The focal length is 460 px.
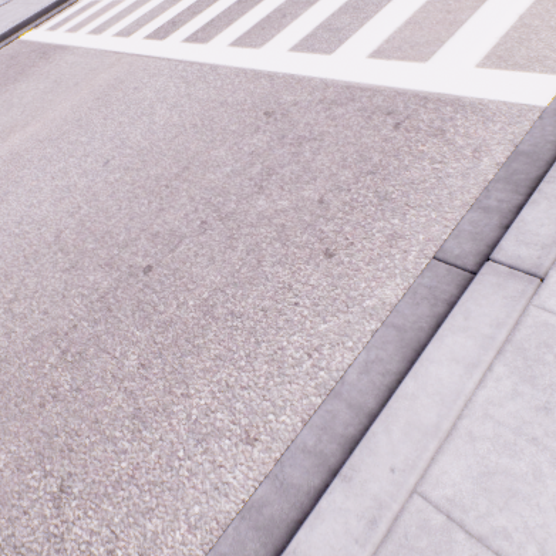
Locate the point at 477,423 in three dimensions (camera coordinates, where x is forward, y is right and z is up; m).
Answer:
(2.63, 1.03, -0.74)

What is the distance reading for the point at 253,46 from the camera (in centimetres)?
704

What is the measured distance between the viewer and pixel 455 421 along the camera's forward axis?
2659 millimetres

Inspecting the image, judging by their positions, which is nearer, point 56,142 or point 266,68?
point 266,68

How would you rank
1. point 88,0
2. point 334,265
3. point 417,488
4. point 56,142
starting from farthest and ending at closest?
point 88,0 → point 56,142 → point 334,265 → point 417,488

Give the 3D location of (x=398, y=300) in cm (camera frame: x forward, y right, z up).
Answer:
(344, 86, -14)

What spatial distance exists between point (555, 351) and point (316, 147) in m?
3.04

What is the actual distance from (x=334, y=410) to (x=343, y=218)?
177 centimetres

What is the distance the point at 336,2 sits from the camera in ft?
23.5

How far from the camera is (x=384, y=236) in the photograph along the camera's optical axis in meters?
3.90

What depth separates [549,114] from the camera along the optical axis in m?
4.13

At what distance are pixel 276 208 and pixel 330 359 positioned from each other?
1.73 meters

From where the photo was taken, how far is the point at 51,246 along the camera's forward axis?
17.0ft

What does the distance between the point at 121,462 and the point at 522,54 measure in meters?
5.48

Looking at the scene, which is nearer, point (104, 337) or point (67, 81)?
point (104, 337)

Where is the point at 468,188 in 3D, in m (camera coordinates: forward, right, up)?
(3.97, 1.60, 0.78)

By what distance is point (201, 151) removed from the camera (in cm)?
553

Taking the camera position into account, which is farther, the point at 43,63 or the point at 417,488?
the point at 43,63

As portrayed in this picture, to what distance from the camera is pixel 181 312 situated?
13.2ft

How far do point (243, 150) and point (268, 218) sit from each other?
1.30 metres

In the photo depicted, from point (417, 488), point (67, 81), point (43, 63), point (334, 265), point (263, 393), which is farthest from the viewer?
point (43, 63)

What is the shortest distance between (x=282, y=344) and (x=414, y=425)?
116cm

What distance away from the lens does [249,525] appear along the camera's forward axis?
281cm
